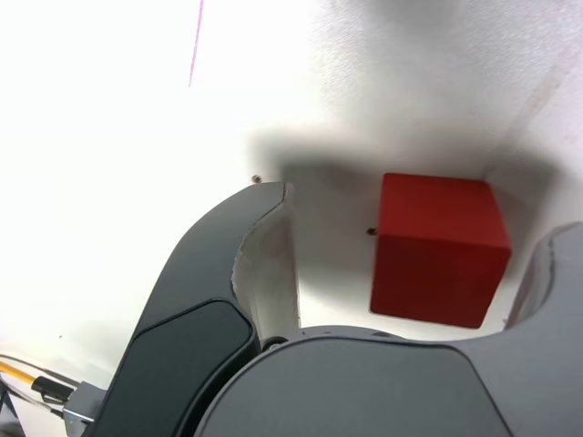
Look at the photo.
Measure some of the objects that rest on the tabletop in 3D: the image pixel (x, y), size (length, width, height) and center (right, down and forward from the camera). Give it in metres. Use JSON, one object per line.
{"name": "red cube", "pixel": [444, 250], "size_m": [0.039, 0.038, 0.041], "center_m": [0.052, 0.009, 0.134]}

